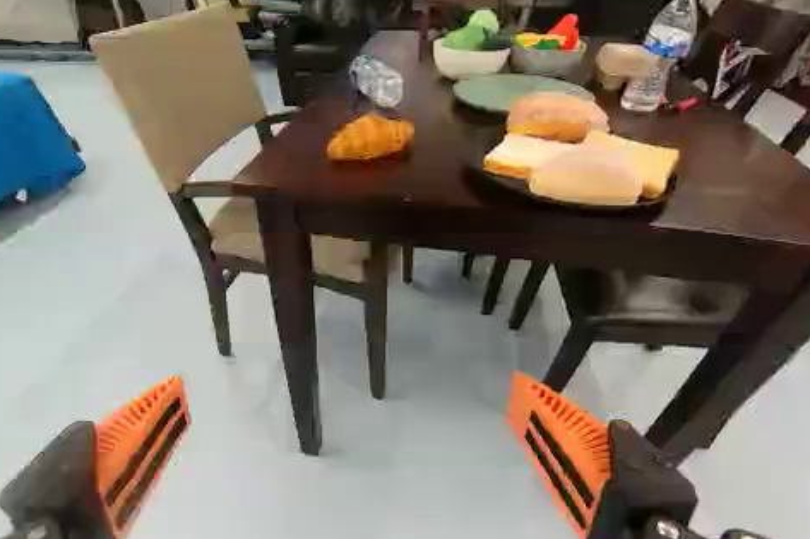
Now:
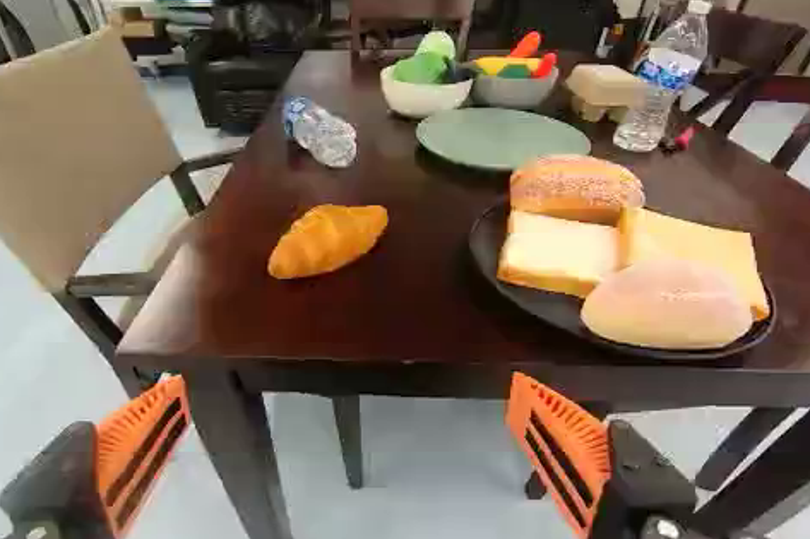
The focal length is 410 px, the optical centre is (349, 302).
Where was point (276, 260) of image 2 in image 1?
[332, 146]
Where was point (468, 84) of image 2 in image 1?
[505, 53]
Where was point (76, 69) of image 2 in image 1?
[202, 27]
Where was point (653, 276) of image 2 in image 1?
[579, 159]
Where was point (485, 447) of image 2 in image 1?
[494, 382]
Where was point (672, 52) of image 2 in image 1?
[668, 27]
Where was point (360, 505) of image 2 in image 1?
[381, 412]
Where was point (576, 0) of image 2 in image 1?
[656, 0]
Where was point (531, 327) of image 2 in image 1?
[496, 194]
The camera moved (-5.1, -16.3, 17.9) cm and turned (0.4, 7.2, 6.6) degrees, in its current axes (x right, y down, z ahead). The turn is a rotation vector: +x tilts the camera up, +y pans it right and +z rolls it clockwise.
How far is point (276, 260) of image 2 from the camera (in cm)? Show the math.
In image 1: (332, 146)
Lens distortion: small
With the camera's turn undone = (332, 146) rotated by (-0.4, -7.2, -6.6) degrees = (262, 153)
Disparity in y = 153 − 260 = -107 px
Pixels from centre = 153 − 302 = -149 px
Depth = (focal length × move down − pixels from centre × move ahead) ÷ disparity = (410 × (-16.3) − (-149) × 17.9) ÷ (-107) = (-6683 − (-2667.1)) ÷ (-107) = -4015.9 ÷ (-107) = 37.5 cm
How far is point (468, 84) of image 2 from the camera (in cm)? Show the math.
In image 1: (505, 53)
Lens distortion: small
With the camera's turn undone = (505, 53) rotated by (-0.4, -7.2, -6.6) degrees = (420, 53)
Disparity in x = 420 − 468 = -48 px
Pixels from centre = 420 − 349 = 71 px
Depth = (focal length × move right − pixels from centre × move ahead) ÷ disparity = (410 × (-5.1) − 71 × 17.9) ÷ (-48) = (-2091 − 1270.9) ÷ (-48) = -3361.9 ÷ (-48) = 70.0 cm
